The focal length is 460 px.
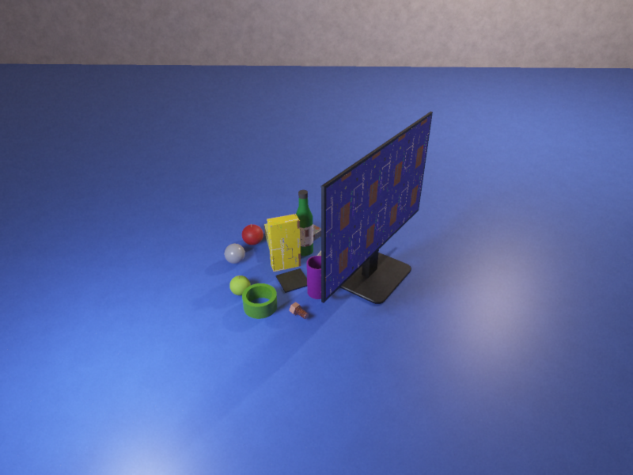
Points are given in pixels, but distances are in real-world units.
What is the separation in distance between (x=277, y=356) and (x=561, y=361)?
0.735m

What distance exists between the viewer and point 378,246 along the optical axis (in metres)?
1.399

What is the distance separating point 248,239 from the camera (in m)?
1.570

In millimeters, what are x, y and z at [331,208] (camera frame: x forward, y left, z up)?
(1075, -34, 68)

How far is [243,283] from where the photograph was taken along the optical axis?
1.367 meters

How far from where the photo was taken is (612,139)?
2327 mm

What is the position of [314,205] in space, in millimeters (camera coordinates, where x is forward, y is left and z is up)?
(1826, 8, 127)

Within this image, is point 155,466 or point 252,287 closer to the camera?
point 155,466

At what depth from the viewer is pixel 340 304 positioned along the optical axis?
1.364m

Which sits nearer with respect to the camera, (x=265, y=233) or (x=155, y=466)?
(x=155, y=466)

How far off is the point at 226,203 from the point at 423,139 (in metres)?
0.830

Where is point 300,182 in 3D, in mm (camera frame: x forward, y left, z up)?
(1982, 70, 237)

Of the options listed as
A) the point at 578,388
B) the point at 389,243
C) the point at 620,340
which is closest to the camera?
the point at 578,388

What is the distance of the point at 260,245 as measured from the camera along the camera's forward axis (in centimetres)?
160.7

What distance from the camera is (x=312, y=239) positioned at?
153.6 cm

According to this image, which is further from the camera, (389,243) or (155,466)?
(389,243)

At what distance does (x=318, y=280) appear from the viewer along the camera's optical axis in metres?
1.340

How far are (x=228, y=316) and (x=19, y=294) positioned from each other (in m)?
0.663

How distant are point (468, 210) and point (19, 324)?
5.086ft

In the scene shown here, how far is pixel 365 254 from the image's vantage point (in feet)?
4.394

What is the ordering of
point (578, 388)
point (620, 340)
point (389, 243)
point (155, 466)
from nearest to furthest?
1. point (155, 466)
2. point (578, 388)
3. point (620, 340)
4. point (389, 243)

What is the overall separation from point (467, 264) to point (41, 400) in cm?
126.5

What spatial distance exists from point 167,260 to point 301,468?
0.848 m
